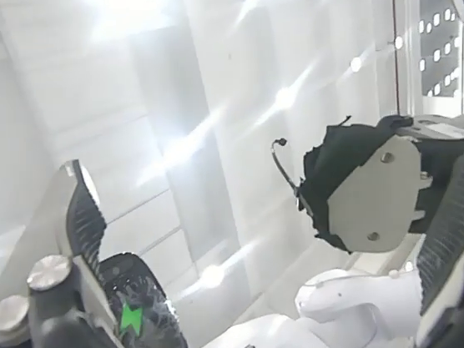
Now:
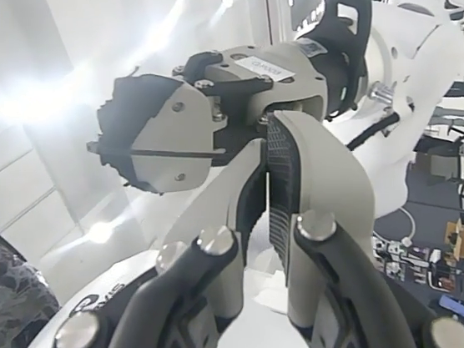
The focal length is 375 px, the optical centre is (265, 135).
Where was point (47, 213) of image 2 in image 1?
[171, 248]
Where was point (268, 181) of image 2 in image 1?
moved
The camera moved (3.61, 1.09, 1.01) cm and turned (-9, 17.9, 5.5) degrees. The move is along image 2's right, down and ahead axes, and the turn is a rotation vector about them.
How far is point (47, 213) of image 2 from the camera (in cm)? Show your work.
Same point in image 1: (171, 248)
Lens distortion: small
Corrected for the turn = (171, 248) rotated by (9, -17.9, -5.5) degrees = (48, 212)
Shift in x = 48 - 47 = 1 px, too small to triangulate
Estimated depth: about 469.3 cm
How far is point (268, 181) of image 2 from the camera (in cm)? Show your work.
Same point in image 1: it moved, so can't triangulate
Estimated depth: about 11.3 cm
